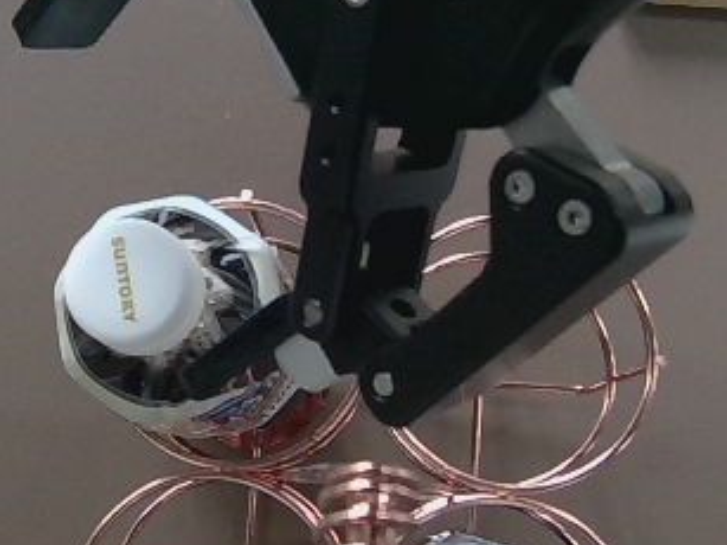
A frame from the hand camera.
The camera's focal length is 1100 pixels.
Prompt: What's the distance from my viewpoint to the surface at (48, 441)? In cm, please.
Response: About 44.6 cm.

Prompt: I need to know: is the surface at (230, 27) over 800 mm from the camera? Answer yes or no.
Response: No.

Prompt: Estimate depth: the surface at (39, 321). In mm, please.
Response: About 455 mm.

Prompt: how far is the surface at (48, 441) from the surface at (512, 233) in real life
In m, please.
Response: About 0.323 m.

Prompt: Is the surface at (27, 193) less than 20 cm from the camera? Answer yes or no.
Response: No.

